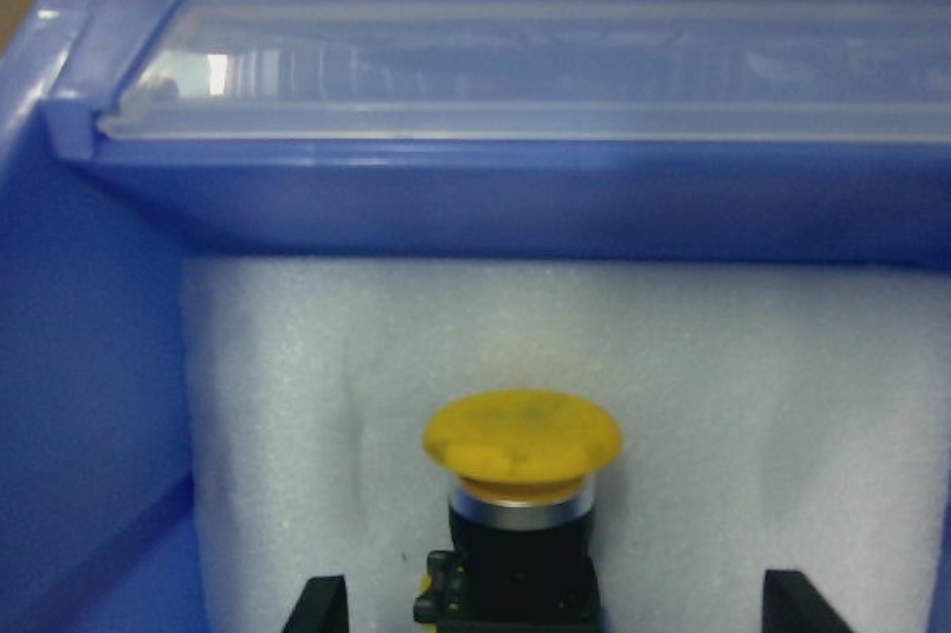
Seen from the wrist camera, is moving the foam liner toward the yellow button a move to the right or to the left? left
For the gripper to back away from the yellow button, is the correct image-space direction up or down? down
